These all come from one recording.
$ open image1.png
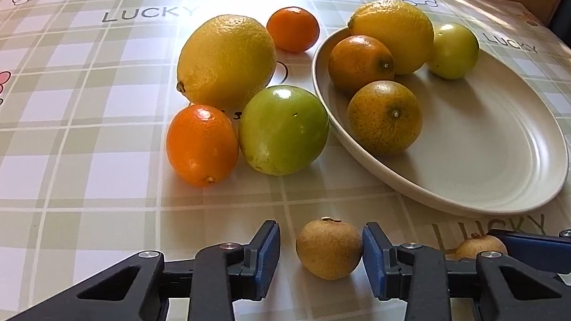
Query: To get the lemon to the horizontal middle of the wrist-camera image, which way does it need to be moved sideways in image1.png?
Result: Left
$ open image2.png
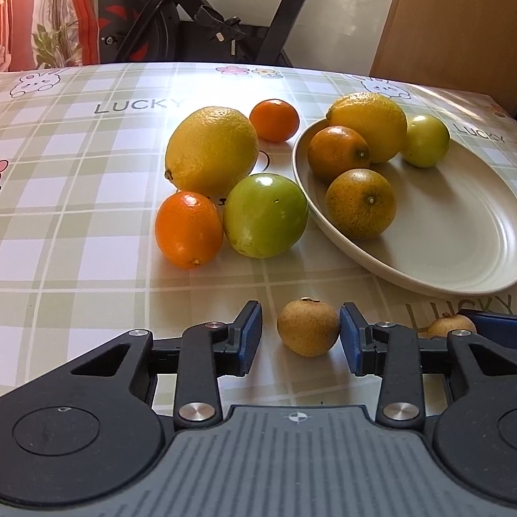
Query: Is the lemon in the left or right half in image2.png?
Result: Right
